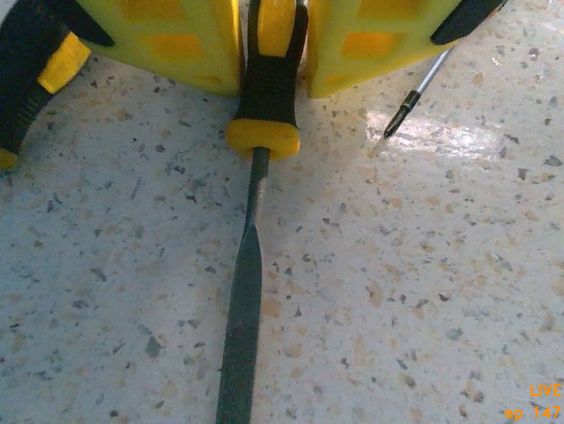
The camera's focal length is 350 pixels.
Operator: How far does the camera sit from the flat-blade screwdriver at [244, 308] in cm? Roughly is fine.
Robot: 8
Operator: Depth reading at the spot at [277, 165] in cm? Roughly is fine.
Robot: 9
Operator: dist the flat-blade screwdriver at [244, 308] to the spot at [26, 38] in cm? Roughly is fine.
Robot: 8
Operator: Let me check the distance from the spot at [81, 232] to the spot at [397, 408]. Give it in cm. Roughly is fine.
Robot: 8
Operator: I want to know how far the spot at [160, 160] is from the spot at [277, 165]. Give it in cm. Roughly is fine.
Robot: 3
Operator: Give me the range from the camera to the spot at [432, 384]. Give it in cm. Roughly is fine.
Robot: 8
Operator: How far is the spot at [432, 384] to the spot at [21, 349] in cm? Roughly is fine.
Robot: 9
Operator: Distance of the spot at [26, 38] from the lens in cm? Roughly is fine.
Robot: 8
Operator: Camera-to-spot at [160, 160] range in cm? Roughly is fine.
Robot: 9
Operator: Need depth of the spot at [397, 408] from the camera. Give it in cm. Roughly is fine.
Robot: 7
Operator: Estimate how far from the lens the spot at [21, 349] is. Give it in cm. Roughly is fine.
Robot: 7
